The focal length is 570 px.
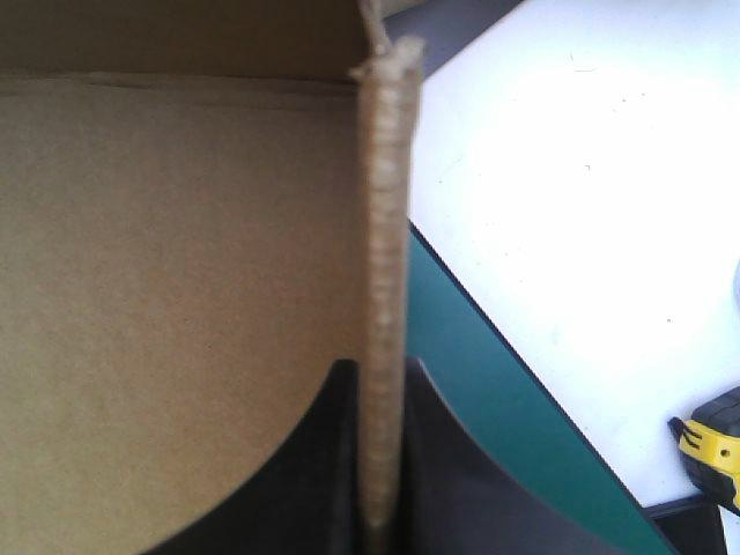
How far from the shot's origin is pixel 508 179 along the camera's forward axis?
0.268 metres

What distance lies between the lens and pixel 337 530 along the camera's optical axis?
6.4 centimetres

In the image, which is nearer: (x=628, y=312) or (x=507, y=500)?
(x=507, y=500)

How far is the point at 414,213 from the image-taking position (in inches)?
10.50

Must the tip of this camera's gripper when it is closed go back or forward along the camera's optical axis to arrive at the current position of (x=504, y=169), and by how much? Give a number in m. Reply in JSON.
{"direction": "forward", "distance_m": 0.145}

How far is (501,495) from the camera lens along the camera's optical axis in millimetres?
72

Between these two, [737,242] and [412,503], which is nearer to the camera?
[412,503]

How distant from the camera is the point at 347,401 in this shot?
0.323 ft

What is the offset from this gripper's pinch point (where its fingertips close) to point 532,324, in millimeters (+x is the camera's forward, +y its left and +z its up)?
(149, -76, -3)

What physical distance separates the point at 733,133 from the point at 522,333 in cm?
13.6

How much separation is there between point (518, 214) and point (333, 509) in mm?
219

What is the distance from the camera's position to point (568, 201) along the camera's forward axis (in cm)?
27.0

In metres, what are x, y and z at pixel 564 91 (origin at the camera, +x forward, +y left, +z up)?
(0.267, -0.091, 0.074)

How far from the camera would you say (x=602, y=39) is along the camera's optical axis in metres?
0.267

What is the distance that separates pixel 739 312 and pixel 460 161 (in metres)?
0.152

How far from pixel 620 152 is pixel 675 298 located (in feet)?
0.246

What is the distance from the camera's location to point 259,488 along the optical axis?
73 millimetres

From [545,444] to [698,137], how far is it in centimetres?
16.0

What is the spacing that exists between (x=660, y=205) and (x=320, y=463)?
246mm

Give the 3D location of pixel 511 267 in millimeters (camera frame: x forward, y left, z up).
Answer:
(269, -67, -8)

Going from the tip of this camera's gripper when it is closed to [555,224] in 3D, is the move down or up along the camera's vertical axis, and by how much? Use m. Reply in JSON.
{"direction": "up", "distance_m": 0.044}

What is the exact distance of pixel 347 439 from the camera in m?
0.086

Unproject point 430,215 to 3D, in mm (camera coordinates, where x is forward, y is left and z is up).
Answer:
(267, -29, 16)

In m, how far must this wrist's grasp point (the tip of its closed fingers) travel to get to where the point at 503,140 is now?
0.178

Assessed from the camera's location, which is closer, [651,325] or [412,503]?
[412,503]
